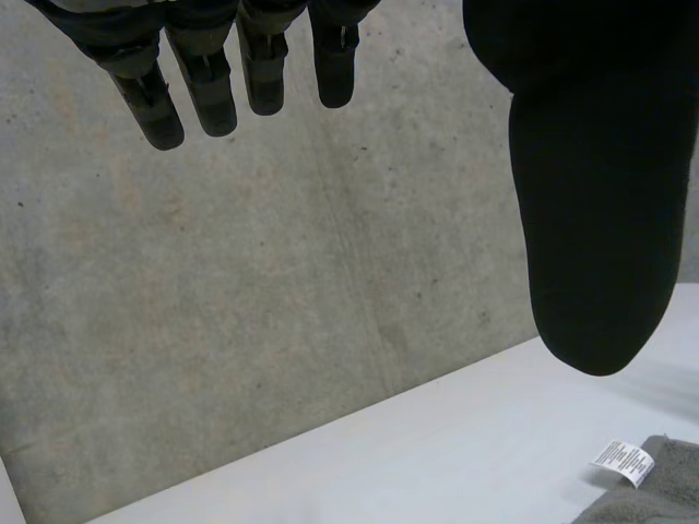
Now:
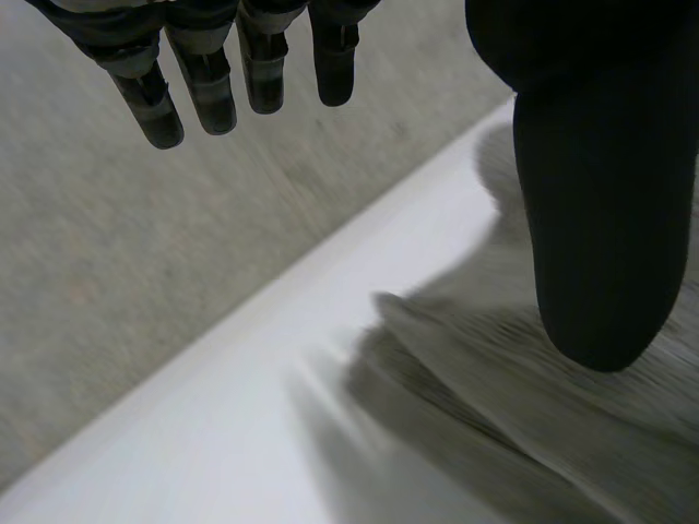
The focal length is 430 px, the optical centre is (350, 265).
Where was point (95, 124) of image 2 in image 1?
[197, 246]
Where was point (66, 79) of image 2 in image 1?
[192, 205]
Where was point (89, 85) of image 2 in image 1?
[206, 215]
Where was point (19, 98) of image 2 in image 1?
[150, 209]
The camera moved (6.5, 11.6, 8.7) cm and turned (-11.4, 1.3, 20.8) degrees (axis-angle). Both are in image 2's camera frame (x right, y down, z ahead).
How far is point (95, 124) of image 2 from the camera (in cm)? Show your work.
In image 1: (197, 246)
Lens distortion: small
Without the rotation = (197, 246) rotated by (11.4, -1.3, -20.8) degrees = (171, 219)
Shift in y = 219 − 124 = 95 px
Pixels from centre = 219 − 265 = -46 px
Depth = (focal length × move down − pixels from centre × move ahead) / shift = (430 × 11.6 − (-46) × 8.7) / 95 = (4988 − (-400.2)) / 95 = 5388.2 / 95 = 56.7 cm
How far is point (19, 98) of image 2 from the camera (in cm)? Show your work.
In image 1: (150, 209)
Lens distortion: small
Without the rotation = (150, 209) rotated by (11.4, -1.3, -20.8) degrees = (109, 201)
Shift in y = 201 − 98 = 103 px
Pixels from centre = 201 − 265 = -64 px
Depth = (focal length × move down − pixels from centre × move ahead) / shift = (430 × 11.6 − (-64) × 8.7) / 103 = (4988 − (-556.8)) / 103 = 5544.8 / 103 = 53.8 cm
